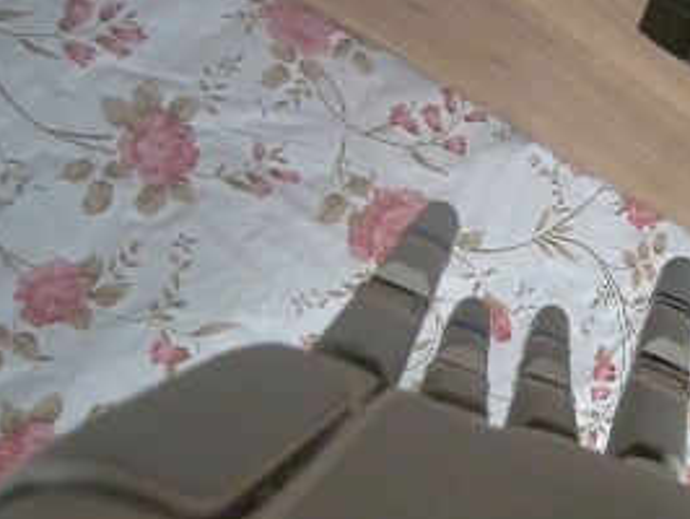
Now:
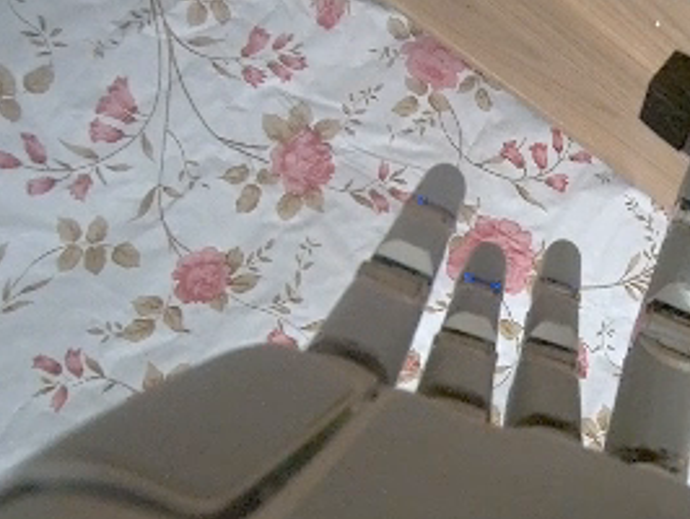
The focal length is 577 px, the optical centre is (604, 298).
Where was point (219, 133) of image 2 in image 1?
[46, 125]
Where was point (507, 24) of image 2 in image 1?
out of view
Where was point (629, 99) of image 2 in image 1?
[523, 49]
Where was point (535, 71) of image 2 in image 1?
[419, 26]
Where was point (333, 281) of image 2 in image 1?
[218, 278]
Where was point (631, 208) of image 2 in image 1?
[535, 164]
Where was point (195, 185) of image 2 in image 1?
[26, 188]
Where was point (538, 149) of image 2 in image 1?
[429, 111]
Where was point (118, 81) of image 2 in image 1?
out of view
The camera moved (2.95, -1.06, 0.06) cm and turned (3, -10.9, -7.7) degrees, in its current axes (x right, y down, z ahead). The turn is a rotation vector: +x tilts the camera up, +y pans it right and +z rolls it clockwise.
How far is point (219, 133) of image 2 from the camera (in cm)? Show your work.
Same point in image 1: (46, 125)
Lens distortion: small, but non-square pixels can throw off triangulation
Depth by eye ≈ 52.4 cm
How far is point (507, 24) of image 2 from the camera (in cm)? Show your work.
Same point in image 1: out of view, so can't triangulate
Depth by eye ≈ 49.0 cm
